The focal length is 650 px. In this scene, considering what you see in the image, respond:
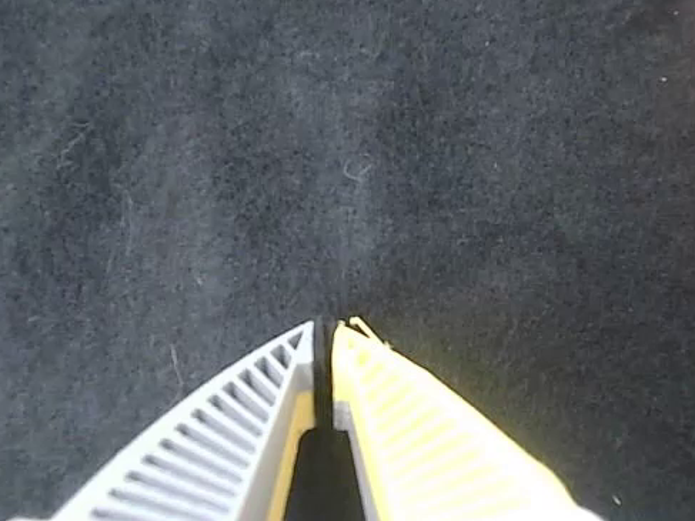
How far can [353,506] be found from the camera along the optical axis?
12.5cm

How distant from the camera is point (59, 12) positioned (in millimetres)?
144

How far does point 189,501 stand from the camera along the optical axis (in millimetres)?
84

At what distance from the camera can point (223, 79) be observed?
14.0cm

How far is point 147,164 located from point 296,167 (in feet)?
0.106

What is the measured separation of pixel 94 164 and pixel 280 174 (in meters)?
0.041

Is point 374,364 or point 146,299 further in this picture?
point 146,299

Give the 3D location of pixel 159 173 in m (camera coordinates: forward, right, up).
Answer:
(0.140, -0.041, 0.019)

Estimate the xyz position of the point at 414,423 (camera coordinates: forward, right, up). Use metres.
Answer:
(0.098, 0.010, -0.024)

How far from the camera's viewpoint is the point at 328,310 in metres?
0.135

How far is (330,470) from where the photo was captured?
0.125 metres

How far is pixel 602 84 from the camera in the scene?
0.437 feet

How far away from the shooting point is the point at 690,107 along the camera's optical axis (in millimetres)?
132

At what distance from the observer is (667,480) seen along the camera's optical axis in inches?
4.99

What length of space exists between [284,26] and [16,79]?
2.38 inches

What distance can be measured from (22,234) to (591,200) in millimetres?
120

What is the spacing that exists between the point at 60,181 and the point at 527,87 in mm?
102

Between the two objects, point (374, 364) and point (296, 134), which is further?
point (296, 134)

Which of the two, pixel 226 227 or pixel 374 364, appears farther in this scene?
pixel 226 227

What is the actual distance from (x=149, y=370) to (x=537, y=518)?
0.088 m

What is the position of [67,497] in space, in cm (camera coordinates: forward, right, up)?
(13.7, -5.7, -4.8)
